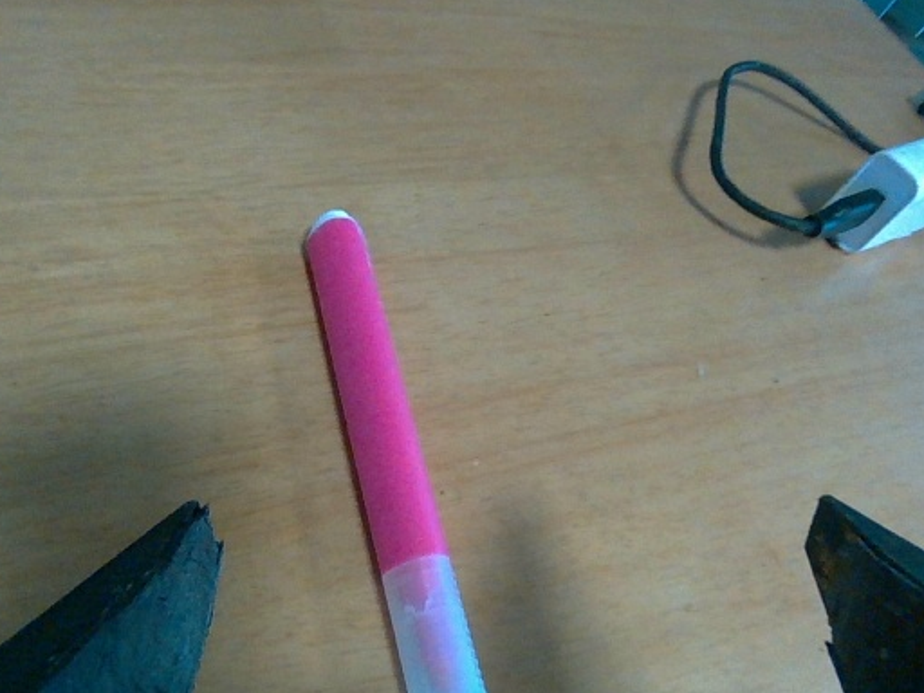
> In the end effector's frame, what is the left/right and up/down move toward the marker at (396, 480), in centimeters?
1.8 cm left; 2.7 cm down
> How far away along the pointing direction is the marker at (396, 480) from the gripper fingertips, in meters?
0.045 m
